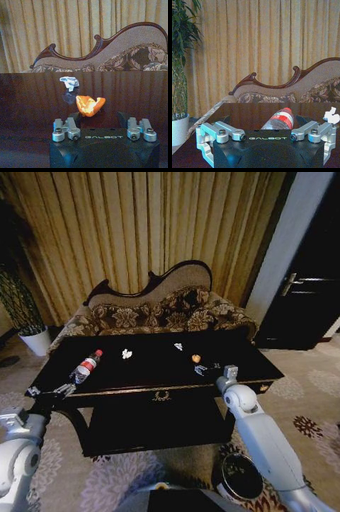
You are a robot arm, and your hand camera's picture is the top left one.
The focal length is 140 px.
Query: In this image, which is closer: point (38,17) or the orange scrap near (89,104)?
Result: orange scrap near (89,104)
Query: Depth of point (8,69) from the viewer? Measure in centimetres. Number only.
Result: 250.1
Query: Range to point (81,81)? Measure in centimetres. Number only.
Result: 41.2
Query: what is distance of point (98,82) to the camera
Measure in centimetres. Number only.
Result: 39.6
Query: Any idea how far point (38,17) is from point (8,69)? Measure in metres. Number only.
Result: 1.059
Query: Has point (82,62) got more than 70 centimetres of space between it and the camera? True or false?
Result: true
